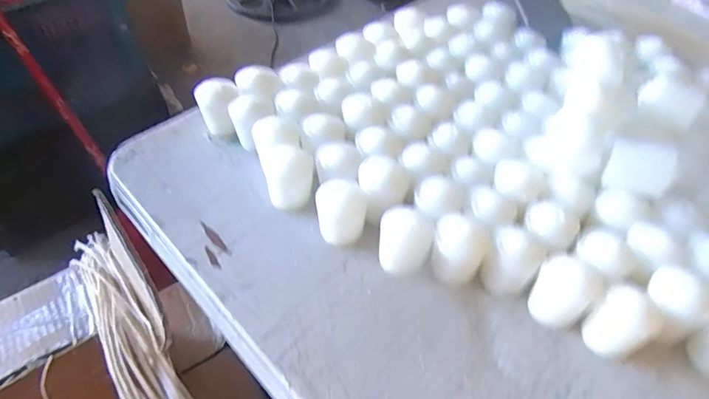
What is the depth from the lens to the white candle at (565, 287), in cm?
32.0
